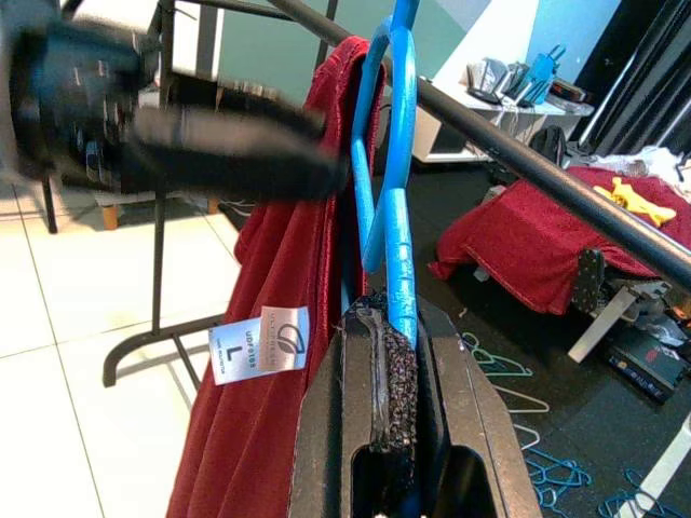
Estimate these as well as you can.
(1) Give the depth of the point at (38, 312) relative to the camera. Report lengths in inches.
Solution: ~43.0in
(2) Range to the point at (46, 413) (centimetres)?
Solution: ~91.0cm
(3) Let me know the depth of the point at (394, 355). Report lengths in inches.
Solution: ~3.0in
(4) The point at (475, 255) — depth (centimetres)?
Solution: ~144.1cm
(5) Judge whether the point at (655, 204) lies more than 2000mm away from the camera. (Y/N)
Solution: N
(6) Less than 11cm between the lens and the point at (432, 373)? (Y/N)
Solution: Y
